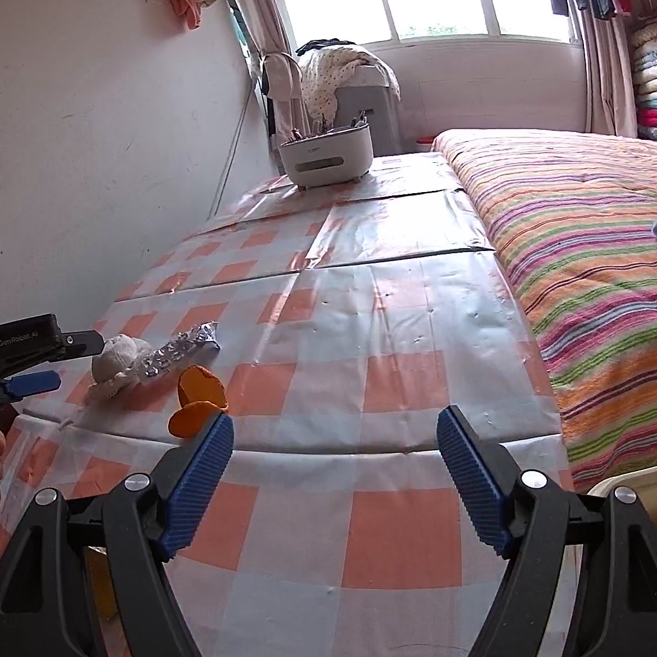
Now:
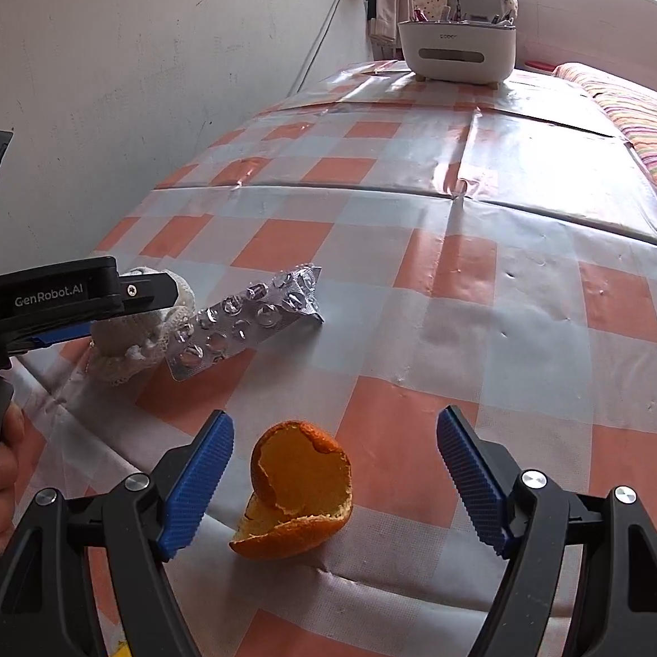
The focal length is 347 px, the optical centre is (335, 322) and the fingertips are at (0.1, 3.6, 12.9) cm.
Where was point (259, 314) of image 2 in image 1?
[185, 347]
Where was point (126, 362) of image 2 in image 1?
[116, 381]
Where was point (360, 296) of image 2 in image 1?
[241, 333]
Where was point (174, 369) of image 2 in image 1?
[143, 380]
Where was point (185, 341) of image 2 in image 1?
[147, 366]
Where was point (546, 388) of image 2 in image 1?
[338, 348]
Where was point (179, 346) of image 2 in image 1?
[145, 369]
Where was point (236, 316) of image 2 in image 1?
[174, 350]
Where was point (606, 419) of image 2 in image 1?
[379, 353]
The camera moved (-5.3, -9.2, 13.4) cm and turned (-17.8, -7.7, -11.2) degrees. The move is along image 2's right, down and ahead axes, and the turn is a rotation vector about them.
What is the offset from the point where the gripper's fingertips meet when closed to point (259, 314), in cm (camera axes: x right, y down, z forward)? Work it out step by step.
Same point in image 1: (185, 347)
Lens distortion: small
Without the rotation = (185, 347) rotated by (17.8, 7.7, 11.2) degrees = (242, 214)
Disparity in y = 214 − 314 = -100 px
Pixels from centre = 214 − 322 = -108 px
Depth = (focal length × move down − pixels from centre × move ahead) ÷ disparity = (347 × (-9.2) − (-108) × 13.4) ÷ (-100) = (-3192.4 − (-1447.2)) ÷ (-100) = -1745.2 ÷ (-100) = 17.5 cm
Right of the camera = (x − centre x) × depth ÷ focal length = (259 − 335) × 17.5 ÷ 347 = -3.8 cm
Down from the camera = (y − centre y) × depth ÷ focal length = (314 − 322) × 17.5 ÷ 347 = -0.4 cm
From the fingertips = (right, down, depth) − fingertips = (-3.8, -0.4, 17.5) − (0.1, 3.6, 12.9) = (-3.9, -4.0, 4.6) cm
Between the fingers? no
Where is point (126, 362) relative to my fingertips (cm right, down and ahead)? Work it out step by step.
Same point in image 1: (116, 381)
Lens distortion: significant, but it mostly cancels in the depth
Without the rotation = (116, 381) rotated by (17.8, 7.7, 11.2) degrees = (178, 236)
Disparity in y = 236 − 362 = -126 px
Pixels from centre = 236 − 322 = -86 px
Depth = (focal length × move down − pixels from centre × move ahead) ÷ disparity = (347 × (-9.2) − (-86) × 13.4) ÷ (-126) = (-3192.4 − (-1152.4)) ÷ (-126) = -2040 ÷ (-126) = 16.2 cm
Right of the camera ≈ -11.3 cm
Down from the camera ≈ 2.2 cm
From the fingertips = (right, down, depth) − fingertips = (-11.3, 2.2, 16.2) − (0.1, 3.6, 12.9) = (-11.4, -1.4, 3.3) cm
Between the fingers? no
